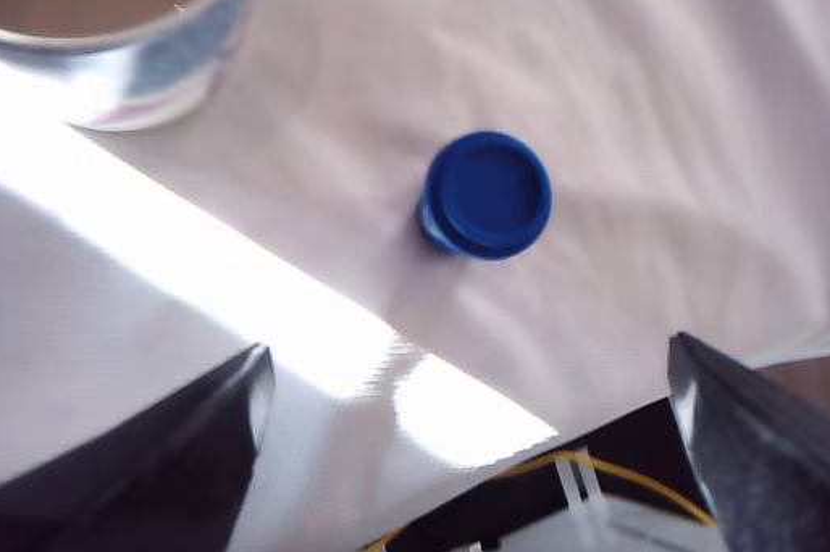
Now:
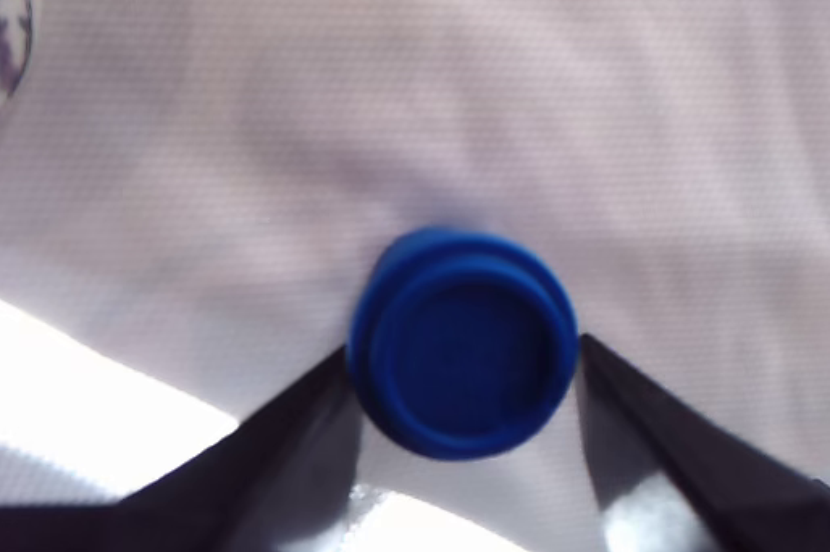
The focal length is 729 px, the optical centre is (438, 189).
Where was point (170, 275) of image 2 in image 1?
[299, 199]
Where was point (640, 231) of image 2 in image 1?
[579, 189]
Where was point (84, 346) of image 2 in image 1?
[245, 241]
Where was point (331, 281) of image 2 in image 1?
[395, 209]
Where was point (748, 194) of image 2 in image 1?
[641, 171]
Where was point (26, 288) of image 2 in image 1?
[215, 201]
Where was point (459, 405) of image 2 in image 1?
[488, 230]
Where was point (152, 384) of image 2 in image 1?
[283, 271]
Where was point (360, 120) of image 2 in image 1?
[412, 113]
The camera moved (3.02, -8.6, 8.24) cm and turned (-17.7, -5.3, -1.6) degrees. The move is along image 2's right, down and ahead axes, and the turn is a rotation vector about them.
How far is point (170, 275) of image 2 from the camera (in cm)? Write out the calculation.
Same point in image 1: (299, 199)
Lens distortion: small
With the camera's turn undone = (299, 199) rotated by (17.7, 5.3, 1.6) degrees = (367, -35)
Parallax in y = -35 - 275 = -310 px
Pixels from centre = -35 - 189 = -224 px
Depth = (focal length · move down - pixels from centre · move ahead) / parallax = (729 · (-8.6) - (-224) · 8.24) / (-310) = (-6269.4 - (-1845.76)) / (-310) = -4423.64 / (-310) = 14.3 cm
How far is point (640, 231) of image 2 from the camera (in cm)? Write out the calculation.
Same point in image 1: (579, 189)
Lens distortion: small
With the camera's turn undone = (579, 189) rotated by (17.7, 5.3, 1.6) degrees = (663, -41)
Parallax in y = -41 - 231 = -272 px
Pixels from centre = -41 - 189 = -230 px
Depth = (focal length · move down - pixels from centre · move ahead) / parallax = (729 · (-8.6) - (-230) · 8.24) / (-272) = (-6269.4 - (-1895.2)) / (-272) = -4374.2 / (-272) = 16.1 cm
